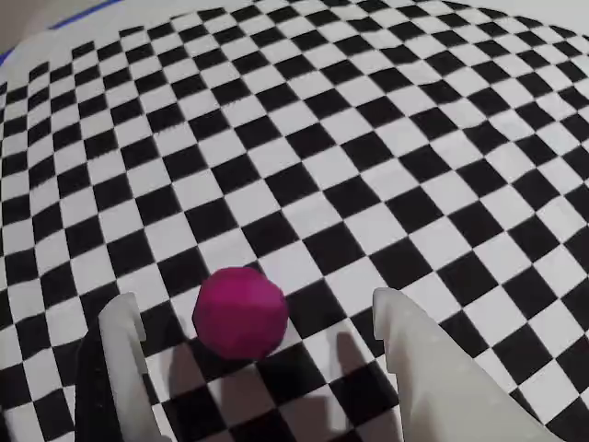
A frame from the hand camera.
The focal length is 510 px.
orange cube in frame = no
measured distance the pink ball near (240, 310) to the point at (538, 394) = 117 millimeters
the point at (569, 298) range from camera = 192 millimeters
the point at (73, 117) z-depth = 272 millimeters
